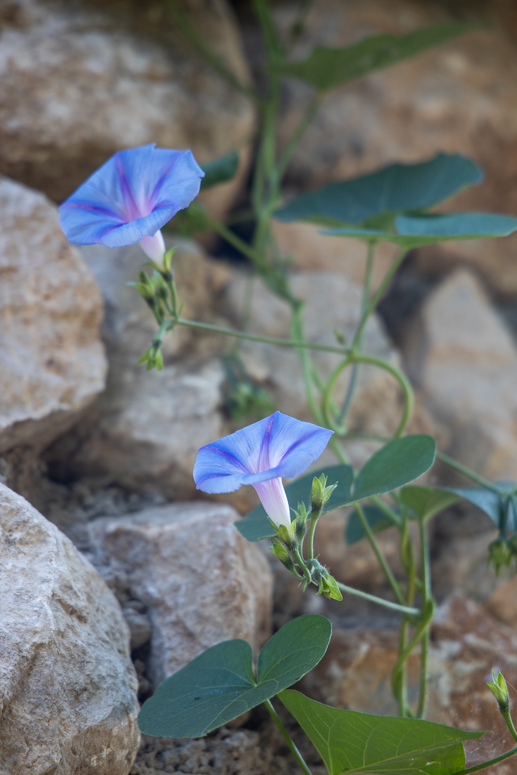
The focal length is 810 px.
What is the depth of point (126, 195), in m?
0.332
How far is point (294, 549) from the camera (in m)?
0.282
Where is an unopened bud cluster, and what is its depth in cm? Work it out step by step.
Pixel: (297, 537)
Edge pixels: (305, 586), (315, 477)
Size in pixels = √((315 − 305)² + (586 − 477)²) = 109 px
True size ≈ 3.9 cm
Distance from the camera = focal length × true size ÷ size in pixels = 810 × 3.9 ÷ 109 = 29.0 cm
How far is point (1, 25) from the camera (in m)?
0.470
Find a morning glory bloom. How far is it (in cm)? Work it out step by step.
Pixel: (132, 198)
Edge pixels: (65, 234), (197, 164)
Size in pixels = √((197 − 65)² + (234 − 164)²) = 149 px
True size ≈ 6.0 cm
Distance from the camera = focal length × true size ÷ size in pixels = 810 × 6.0 ÷ 149 = 32.6 cm
